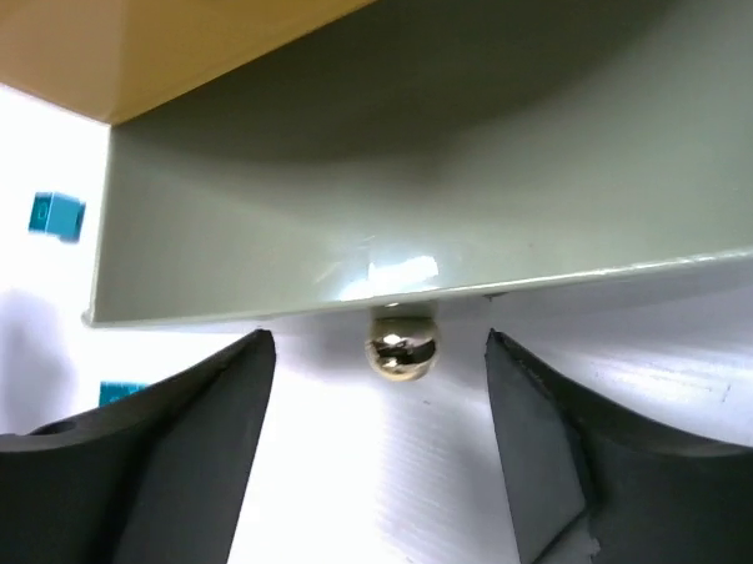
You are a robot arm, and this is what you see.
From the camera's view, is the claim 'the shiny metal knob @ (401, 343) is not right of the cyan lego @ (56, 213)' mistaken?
yes
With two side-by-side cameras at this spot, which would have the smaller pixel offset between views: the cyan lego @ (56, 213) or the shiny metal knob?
the cyan lego
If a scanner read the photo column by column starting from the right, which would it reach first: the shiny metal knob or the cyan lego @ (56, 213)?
the shiny metal knob
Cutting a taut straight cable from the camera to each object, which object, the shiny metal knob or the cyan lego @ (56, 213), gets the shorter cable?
the shiny metal knob
